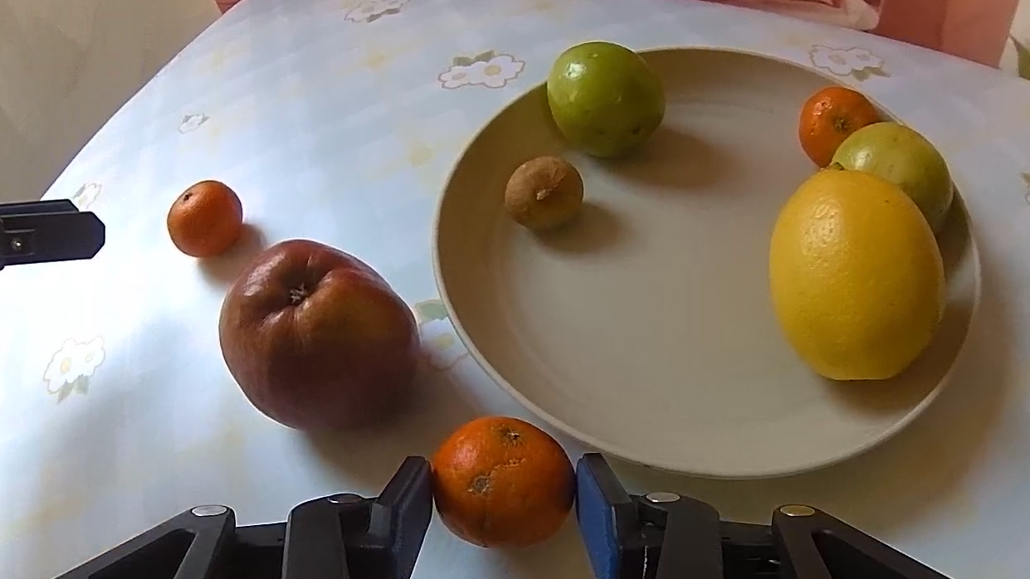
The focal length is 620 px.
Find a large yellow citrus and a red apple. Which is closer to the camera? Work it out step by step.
Large yellow citrus: pixel (856, 260), depth ≈ 14.6 cm
Red apple: pixel (321, 347), depth ≈ 16.9 cm
Comparison: 14.6 < 16.9
Closer to the camera: large yellow citrus
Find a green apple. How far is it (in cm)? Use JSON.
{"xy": [607, 99], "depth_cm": 22.2}
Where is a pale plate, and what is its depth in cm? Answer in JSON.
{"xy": [630, 324], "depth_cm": 20.6}
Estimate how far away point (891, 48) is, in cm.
27.9
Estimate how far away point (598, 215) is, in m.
0.234
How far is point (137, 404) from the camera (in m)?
0.235
